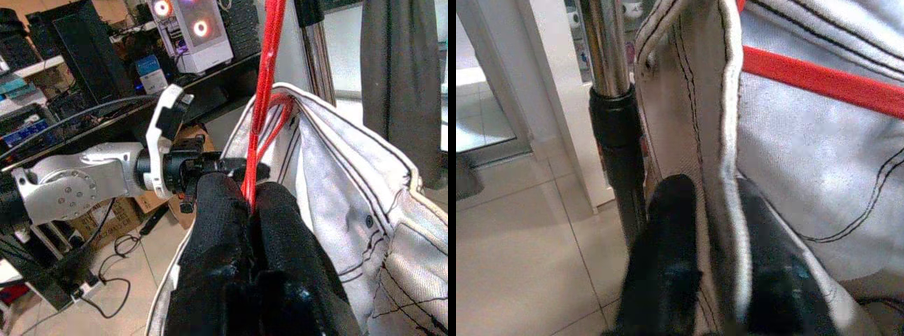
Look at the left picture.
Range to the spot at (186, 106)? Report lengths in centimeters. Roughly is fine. 30 cm.
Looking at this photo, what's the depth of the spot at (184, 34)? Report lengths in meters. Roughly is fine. 1.21 m.
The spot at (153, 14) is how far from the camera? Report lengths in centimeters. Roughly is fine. 142 cm.
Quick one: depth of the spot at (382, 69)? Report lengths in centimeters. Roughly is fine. 98 cm.
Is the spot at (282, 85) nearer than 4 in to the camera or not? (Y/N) N.
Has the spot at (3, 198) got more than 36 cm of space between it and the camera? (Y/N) N.
